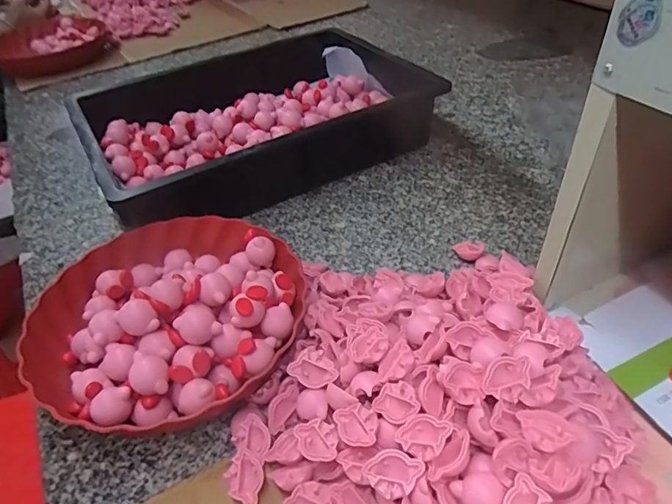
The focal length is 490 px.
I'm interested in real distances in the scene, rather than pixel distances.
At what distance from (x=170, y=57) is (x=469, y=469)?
37.77 inches

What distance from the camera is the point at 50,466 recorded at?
37.7 cm

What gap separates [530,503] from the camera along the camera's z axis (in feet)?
0.953

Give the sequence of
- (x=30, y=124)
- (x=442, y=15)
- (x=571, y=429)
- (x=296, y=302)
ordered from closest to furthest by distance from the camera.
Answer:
(x=571, y=429)
(x=296, y=302)
(x=30, y=124)
(x=442, y=15)

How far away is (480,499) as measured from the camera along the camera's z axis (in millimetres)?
298

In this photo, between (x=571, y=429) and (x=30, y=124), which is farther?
(x=30, y=124)

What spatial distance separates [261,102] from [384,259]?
0.330 m

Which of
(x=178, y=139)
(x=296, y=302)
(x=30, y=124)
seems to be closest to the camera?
(x=296, y=302)

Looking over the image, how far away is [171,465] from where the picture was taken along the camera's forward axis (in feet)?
1.235

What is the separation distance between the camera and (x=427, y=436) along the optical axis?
1.084 feet

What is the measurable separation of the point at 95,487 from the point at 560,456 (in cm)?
32.6

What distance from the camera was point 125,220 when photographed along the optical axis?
0.528m

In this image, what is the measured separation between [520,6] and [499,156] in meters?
0.610

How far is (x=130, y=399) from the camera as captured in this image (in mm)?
371

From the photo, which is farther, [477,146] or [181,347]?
[477,146]

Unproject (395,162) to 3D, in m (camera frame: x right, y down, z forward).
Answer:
(0.081, -0.122, 0.667)

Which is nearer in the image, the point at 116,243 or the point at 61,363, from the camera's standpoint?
the point at 61,363

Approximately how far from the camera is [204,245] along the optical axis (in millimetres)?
525

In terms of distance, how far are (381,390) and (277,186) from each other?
32.5 cm

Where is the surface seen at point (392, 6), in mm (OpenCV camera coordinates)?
(132, -568, 1141)

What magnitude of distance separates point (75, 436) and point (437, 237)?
0.395 metres

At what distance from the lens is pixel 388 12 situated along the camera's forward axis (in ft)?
3.688

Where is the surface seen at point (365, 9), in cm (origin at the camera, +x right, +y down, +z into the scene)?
(6.9, -56.1, 114.0)
